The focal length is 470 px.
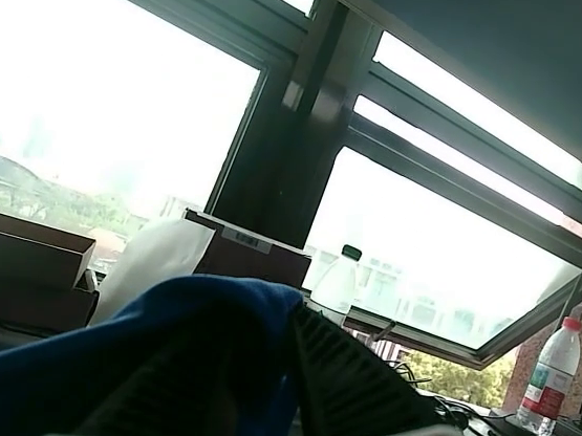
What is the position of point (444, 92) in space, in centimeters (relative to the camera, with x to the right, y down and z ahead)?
(26.9, -22.0, 83.2)

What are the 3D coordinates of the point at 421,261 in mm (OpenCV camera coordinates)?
(296, 99, 1067)

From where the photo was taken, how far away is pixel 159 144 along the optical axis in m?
0.803

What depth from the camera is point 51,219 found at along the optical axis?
2.552ft

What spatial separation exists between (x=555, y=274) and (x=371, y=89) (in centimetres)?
74.6

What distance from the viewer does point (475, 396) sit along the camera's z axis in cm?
125.4

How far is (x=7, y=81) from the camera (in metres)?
0.736

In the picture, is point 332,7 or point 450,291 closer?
point 332,7

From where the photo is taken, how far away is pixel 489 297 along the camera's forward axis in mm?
1175

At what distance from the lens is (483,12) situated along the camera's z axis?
58.3cm

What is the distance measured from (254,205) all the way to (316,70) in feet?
0.799

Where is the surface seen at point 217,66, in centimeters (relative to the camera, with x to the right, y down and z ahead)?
(-12.2, -25.2, 80.1)

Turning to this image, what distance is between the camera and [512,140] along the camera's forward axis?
3.000 ft

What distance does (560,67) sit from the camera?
25.41 inches

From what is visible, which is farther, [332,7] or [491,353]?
[491,353]

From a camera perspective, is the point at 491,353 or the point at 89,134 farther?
the point at 491,353

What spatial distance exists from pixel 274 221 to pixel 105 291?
11.19 inches

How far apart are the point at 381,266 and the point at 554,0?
613 millimetres

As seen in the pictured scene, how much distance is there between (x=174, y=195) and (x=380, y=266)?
0.481 metres

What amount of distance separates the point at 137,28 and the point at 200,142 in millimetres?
195

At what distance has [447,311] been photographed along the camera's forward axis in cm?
116.7
